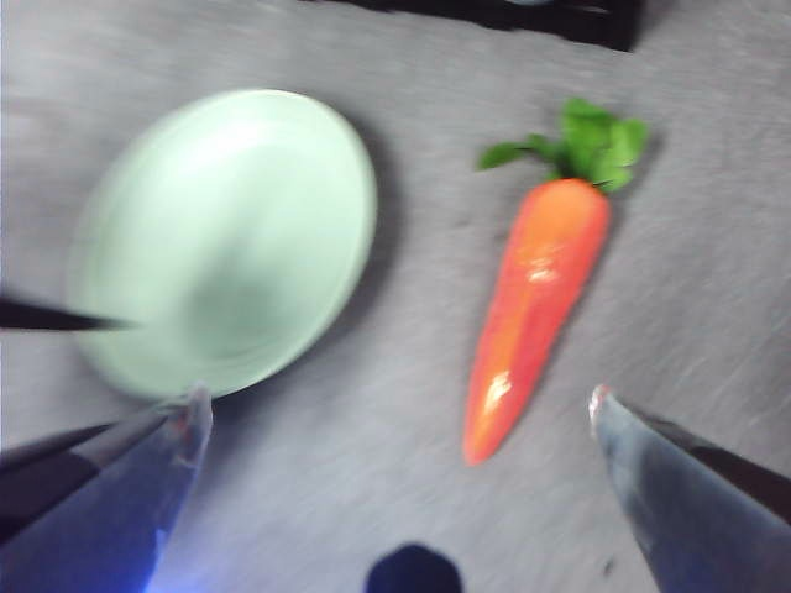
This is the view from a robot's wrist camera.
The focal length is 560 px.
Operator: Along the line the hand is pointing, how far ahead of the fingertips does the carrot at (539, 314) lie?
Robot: The carrot at (539, 314): 0.12 meters.
